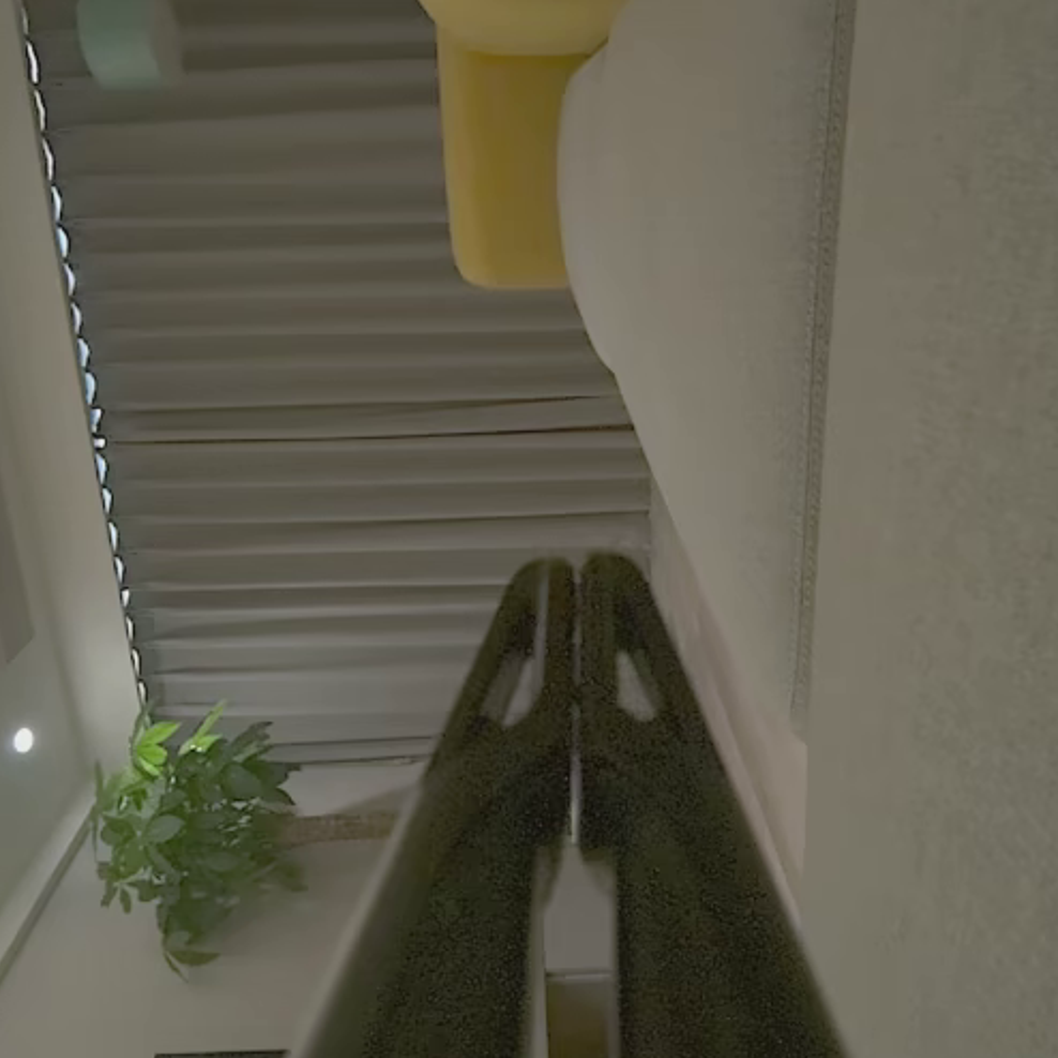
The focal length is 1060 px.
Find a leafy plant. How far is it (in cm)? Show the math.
Pixel: (189, 812)
Endpoints: (185, 736), (207, 960)
Size in the image = √((207 - 185)² + (960 - 736)²) = 225 px
Actual size ≈ 72.2 cm
Distance from the camera = focal length · actual size / size in the image = 1060 · 72.2 / 225 = 340.1 cm
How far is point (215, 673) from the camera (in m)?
4.242
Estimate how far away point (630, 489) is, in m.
3.981
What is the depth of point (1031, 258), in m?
0.225
